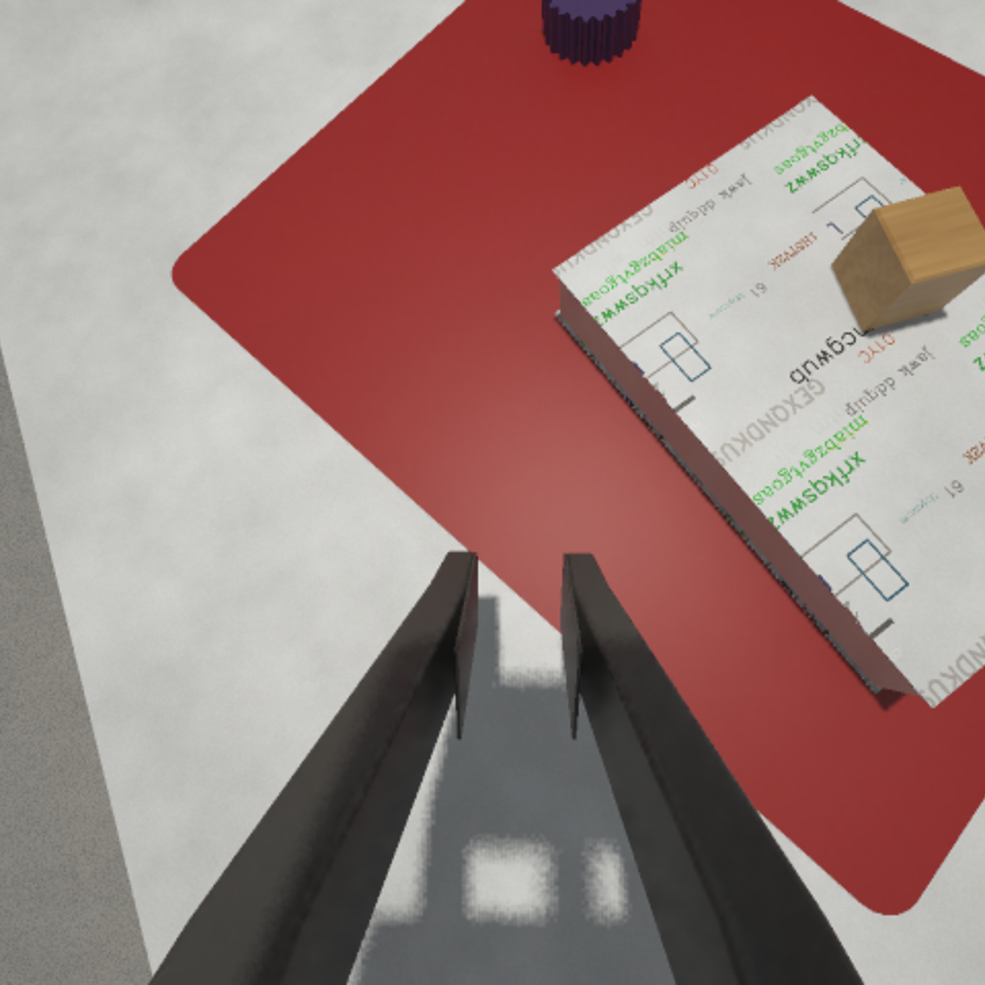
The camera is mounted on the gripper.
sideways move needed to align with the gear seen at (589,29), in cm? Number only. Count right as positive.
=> +3.2
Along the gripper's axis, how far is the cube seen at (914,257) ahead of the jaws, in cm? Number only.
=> 4.0
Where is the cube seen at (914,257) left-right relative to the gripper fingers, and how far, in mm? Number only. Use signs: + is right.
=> +116
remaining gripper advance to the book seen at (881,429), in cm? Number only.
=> 3.8
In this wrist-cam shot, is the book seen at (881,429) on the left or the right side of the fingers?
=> right
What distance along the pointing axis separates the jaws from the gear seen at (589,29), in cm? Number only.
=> 16.8
